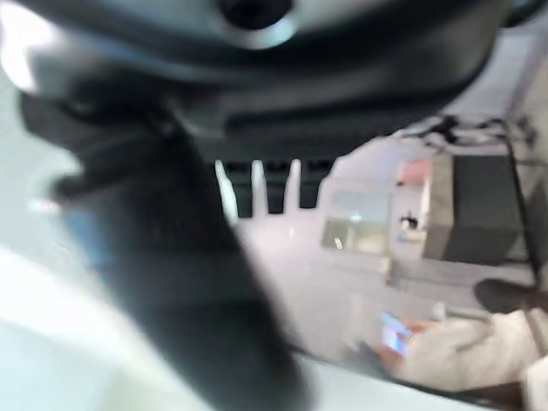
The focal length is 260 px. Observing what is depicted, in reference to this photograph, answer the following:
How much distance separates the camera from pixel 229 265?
0.066 metres

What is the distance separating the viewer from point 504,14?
0.054 meters

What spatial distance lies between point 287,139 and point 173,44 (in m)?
0.034

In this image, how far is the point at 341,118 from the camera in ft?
0.215

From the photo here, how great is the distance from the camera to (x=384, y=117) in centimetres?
6.8

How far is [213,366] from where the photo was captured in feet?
0.249

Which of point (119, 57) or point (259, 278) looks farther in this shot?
point (259, 278)

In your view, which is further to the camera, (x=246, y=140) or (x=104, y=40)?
(x=246, y=140)

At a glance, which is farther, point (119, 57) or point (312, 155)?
point (312, 155)

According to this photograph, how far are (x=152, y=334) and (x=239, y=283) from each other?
0.028 meters

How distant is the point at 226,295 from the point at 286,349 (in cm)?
3.4

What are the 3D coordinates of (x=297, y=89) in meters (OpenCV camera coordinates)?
(0.005, -0.026, 0.060)

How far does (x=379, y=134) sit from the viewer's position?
0.249 feet

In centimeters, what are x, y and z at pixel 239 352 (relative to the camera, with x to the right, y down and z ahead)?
(-1.0, 4.3, 7.5)

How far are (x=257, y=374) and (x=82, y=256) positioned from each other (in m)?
0.059

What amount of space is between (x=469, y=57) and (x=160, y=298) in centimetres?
9.0

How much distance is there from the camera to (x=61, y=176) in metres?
0.063

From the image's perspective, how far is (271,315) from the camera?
80 millimetres

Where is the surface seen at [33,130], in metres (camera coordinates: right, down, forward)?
(-0.057, -0.018, 0.063)

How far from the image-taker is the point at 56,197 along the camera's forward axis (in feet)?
0.193

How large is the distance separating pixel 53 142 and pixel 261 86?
0.167 feet
